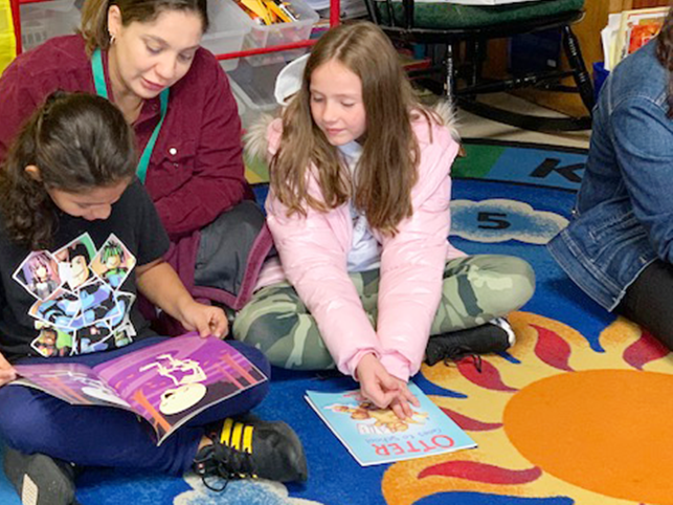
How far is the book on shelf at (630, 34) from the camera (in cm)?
271.1
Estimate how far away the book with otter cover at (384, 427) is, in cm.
159.5
